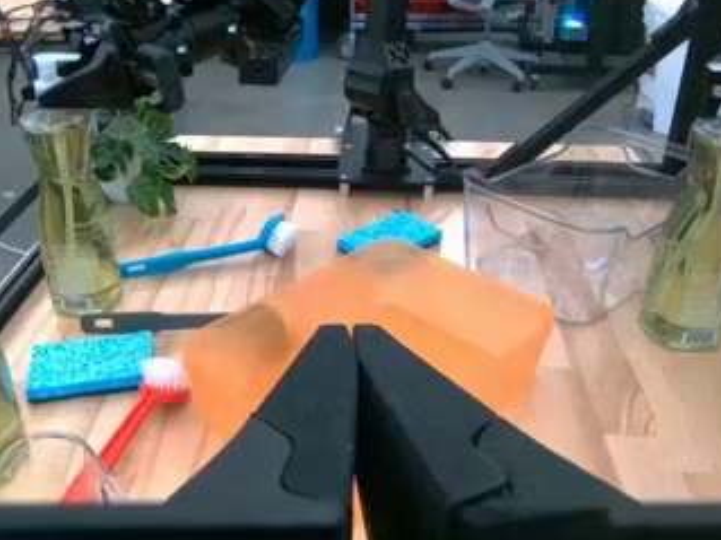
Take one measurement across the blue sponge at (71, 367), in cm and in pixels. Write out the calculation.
Physical size ~ 9.9 cm
Edges: (29, 373), (148, 358)
Apparent size = sqrt((148 - 29)**2 + (373 - 358)**2) = 120 px
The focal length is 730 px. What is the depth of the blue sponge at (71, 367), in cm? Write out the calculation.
Depth = focal length * physical size / apparent size = 730 * 9.9 / 120 = 60.2 cm
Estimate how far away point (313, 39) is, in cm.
456.3
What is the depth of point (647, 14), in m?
3.369
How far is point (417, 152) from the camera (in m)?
0.968
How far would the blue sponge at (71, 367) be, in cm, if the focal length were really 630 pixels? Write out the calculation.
Depth = focal length * physical size / apparent size = 630 * 9.9 / 120 = 52.0 cm
